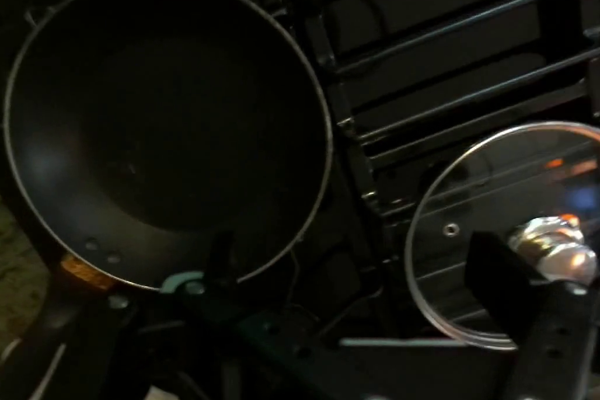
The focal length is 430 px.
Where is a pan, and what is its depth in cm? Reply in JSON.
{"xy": [168, 120], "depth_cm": 30.3}
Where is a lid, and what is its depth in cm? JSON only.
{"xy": [539, 187], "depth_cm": 33.7}
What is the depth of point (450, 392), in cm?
8.2
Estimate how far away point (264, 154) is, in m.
0.312
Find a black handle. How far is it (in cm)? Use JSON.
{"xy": [21, 372], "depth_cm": 28.8}
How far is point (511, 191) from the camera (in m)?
0.338
